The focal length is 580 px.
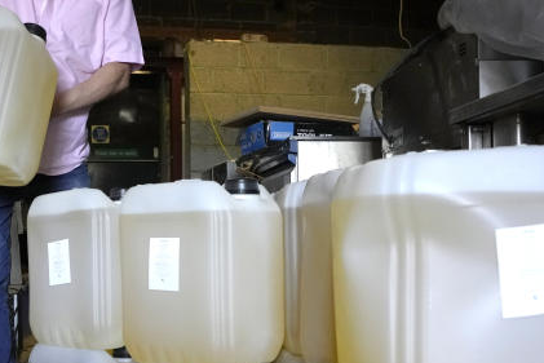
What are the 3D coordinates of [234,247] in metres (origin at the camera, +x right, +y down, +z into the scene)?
(-0.07, 0.12, 1.05)

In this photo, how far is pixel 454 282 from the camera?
0.70 meters

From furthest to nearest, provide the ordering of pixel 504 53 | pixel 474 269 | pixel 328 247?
1. pixel 504 53
2. pixel 328 247
3. pixel 474 269

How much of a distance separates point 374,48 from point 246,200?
370cm

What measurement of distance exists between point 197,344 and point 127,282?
0.68 feet

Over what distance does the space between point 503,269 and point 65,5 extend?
142 cm

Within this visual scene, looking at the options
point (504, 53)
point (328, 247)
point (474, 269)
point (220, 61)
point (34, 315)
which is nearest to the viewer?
point (474, 269)

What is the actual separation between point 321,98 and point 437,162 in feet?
12.1

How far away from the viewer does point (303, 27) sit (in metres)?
5.10

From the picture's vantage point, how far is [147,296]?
43.6 inches

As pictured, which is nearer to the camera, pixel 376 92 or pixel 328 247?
pixel 328 247

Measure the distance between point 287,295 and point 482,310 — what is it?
52cm

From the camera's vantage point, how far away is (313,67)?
436 cm

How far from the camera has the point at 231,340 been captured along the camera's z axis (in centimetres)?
104

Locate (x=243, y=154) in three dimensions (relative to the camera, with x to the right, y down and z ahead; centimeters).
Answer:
(-17, -15, 335)

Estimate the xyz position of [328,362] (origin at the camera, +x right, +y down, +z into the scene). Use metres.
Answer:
(0.09, 0.31, 0.99)

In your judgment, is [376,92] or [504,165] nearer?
[504,165]

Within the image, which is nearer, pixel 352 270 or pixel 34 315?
pixel 352 270

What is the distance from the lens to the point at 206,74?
4.16 metres

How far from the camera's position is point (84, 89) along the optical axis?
159cm

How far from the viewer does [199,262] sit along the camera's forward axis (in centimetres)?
105

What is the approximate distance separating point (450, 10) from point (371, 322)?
1059 millimetres

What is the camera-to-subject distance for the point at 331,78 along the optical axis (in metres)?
4.39
